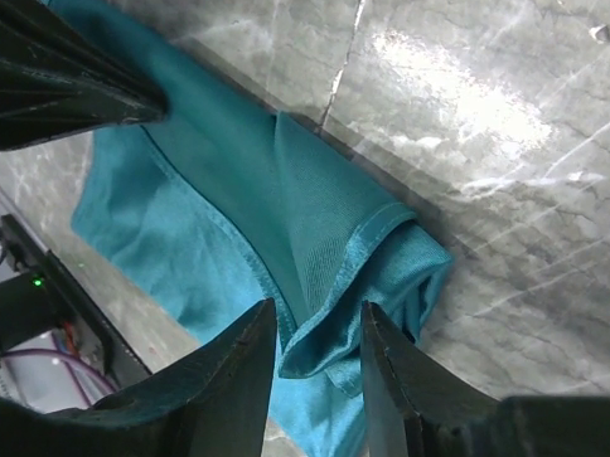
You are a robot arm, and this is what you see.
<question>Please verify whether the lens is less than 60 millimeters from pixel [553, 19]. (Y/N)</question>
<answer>N</answer>
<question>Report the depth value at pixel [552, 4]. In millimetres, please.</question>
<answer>121 millimeters</answer>
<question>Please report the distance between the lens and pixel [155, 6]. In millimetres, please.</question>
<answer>236 millimeters</answer>
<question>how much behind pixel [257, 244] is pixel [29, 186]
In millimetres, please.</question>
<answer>238 millimeters</answer>
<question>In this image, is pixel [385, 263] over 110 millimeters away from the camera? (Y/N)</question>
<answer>Y</answer>
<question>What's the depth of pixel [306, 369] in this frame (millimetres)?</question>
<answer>180 millimeters</answer>
